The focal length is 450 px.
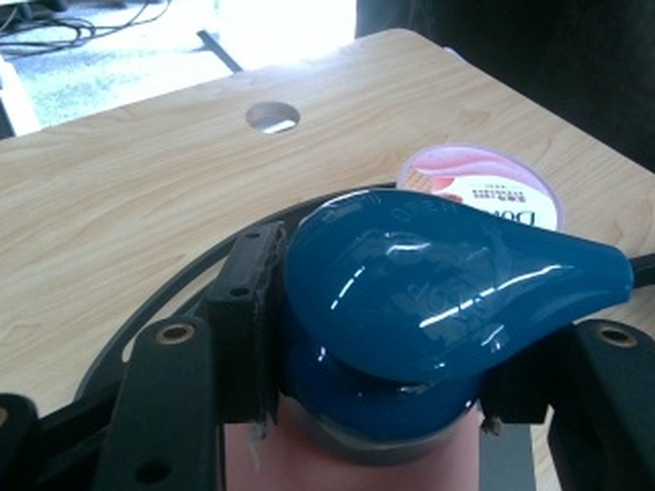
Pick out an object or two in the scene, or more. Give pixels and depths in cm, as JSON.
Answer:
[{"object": "blue-capped bottle", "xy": [406, 297], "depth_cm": 6.8}]

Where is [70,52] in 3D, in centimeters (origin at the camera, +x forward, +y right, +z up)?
(159.6, -92.9, 70.0)

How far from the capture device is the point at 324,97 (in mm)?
440

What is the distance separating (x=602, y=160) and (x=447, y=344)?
428 millimetres

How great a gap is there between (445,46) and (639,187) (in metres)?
1.089

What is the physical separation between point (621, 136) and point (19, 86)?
5.781ft

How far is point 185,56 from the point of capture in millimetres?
1638

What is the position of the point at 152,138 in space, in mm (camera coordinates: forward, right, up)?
(379, -150, 92)

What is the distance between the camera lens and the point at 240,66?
160.8 cm

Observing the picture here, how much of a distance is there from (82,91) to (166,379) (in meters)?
1.675

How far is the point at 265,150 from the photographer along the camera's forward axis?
1.247ft

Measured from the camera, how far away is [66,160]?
1.158 feet

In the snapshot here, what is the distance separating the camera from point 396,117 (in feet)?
1.400

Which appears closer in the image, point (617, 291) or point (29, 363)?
point (617, 291)

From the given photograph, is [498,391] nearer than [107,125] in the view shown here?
Yes

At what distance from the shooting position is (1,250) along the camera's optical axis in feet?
0.957

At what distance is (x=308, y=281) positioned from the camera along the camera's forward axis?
73 mm

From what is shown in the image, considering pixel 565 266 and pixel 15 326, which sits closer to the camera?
pixel 565 266
